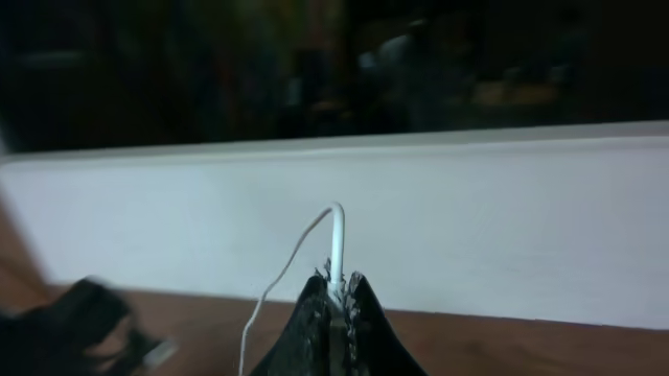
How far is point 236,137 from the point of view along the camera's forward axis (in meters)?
0.889

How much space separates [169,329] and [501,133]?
802 mm

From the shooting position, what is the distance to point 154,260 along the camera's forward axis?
0.848 meters

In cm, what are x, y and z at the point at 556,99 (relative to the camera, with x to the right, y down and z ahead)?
(48.4, -18.7, 72.4)

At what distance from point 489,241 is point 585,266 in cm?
16.9

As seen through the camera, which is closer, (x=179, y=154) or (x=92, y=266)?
(x=179, y=154)

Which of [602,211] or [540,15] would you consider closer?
[602,211]

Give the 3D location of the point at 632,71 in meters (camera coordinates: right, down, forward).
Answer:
(0.612, -0.234, 0.683)

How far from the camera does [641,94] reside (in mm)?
692

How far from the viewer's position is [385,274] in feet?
2.313

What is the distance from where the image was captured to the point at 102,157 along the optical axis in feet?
2.572

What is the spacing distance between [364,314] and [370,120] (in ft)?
2.527

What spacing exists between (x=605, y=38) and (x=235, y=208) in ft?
2.740

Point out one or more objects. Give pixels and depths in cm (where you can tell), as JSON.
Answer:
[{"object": "white cable", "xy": [337, 240]}, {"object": "white wall", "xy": [502, 218], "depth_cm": 60.0}]

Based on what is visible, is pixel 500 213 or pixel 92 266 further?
pixel 92 266

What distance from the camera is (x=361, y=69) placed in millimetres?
783

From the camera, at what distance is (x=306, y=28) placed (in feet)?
2.544

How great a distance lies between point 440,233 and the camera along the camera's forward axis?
63.9cm
